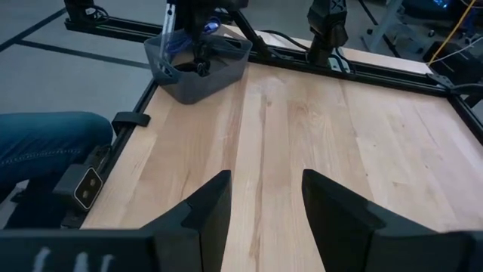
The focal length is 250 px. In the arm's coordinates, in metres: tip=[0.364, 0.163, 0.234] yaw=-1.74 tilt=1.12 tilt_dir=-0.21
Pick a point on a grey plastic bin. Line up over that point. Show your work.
Grey plastic bin: pixel (190, 87)
Going straight down, the gripper lands: below the picture
Offset right in the picture ≈ -0.091 m
Offset up in the picture ≈ 0.318 m
Picture right, in the arm's axes = (cos(yaw), sin(yaw)) = (cos(-1.74), sin(-1.74)) = (-0.168, -0.986)
Picture up, in the arm's axes = (-sin(yaw), cos(yaw)) = (0.986, -0.168)
Move = offset right × picture right + offset up × picture up = -0.091 × (-0.168, -0.986) + 0.318 × (0.986, -0.168) = (0.329, 0.036) m
Goal = tip + move = (0.364, 0.163) + (0.329, 0.036) = (0.693, 0.199) m
Distance to move = √(0.329² + 0.036²) = 0.331 m
Lined up already (within 0.02 m)? 0.331 ≥ 0.02, so no
